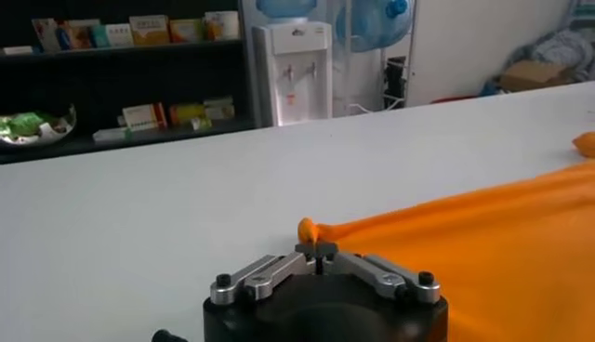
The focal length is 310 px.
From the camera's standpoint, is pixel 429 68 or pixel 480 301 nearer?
pixel 480 301

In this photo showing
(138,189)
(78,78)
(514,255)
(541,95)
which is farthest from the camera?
(78,78)

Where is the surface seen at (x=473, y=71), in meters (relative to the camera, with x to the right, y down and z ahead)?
(1.180, -0.699, 2.061)

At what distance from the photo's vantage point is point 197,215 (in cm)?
27.2

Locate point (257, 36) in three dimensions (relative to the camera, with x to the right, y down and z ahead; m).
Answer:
(-0.191, -0.604, 1.342)

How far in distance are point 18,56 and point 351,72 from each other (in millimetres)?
1552

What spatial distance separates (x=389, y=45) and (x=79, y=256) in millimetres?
1463

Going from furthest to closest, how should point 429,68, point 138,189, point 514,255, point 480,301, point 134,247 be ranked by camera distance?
point 429,68
point 138,189
point 134,247
point 514,255
point 480,301

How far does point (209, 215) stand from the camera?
10.68 inches

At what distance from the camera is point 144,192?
0.312 metres

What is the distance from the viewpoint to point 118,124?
1566 millimetres

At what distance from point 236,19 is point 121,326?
1351mm

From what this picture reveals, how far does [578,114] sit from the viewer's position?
1.435ft

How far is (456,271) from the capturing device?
0.201 m

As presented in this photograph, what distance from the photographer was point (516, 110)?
467 mm

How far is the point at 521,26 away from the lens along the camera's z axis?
6.541 feet

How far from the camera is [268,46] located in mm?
1247

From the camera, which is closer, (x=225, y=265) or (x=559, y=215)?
(x=225, y=265)

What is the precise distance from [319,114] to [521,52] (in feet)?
5.388

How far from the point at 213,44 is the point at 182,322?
1332mm

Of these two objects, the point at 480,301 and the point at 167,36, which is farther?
the point at 167,36

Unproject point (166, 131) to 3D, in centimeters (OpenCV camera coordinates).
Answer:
(-65.0, -20.6, 148.2)

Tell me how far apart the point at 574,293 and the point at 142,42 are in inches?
63.08
